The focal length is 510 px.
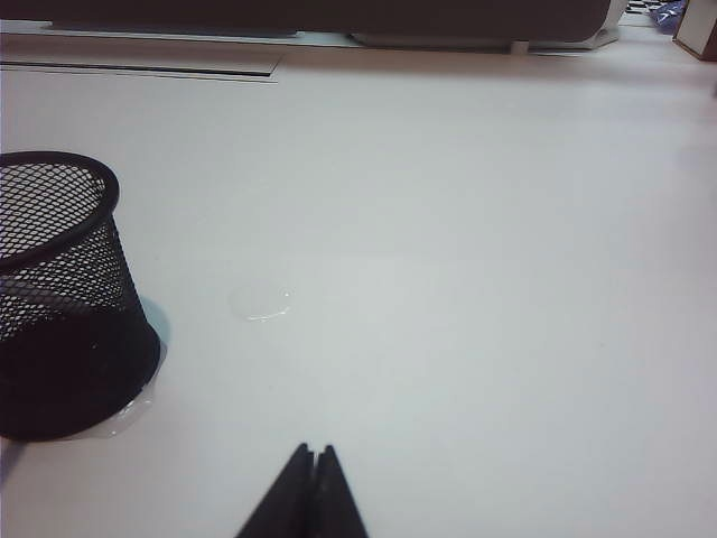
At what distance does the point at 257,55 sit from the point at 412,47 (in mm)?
218

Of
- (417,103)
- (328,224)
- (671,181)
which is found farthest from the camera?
(417,103)

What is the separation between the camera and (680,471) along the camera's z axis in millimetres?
225

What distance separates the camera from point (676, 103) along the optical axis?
585 mm

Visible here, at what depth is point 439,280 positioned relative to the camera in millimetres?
324

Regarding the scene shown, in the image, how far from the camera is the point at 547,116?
0.547 metres

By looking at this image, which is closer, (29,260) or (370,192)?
(29,260)

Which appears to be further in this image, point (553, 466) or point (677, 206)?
point (677, 206)

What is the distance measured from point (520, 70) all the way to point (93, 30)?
2.009 ft

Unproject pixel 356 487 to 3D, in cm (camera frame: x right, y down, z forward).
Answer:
(-0.3, 9.2, 21.5)

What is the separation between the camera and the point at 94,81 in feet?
1.933

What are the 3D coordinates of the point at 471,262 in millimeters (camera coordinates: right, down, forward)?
(71, -3, 340)

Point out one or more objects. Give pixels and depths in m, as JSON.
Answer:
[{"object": "holder", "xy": [62, 304], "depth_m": 0.206}]

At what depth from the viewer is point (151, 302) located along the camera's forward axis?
0.302 m

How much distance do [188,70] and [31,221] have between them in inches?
17.75

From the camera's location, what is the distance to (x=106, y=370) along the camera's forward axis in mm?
236

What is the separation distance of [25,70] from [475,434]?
67.8 centimetres

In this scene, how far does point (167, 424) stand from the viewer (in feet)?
0.777
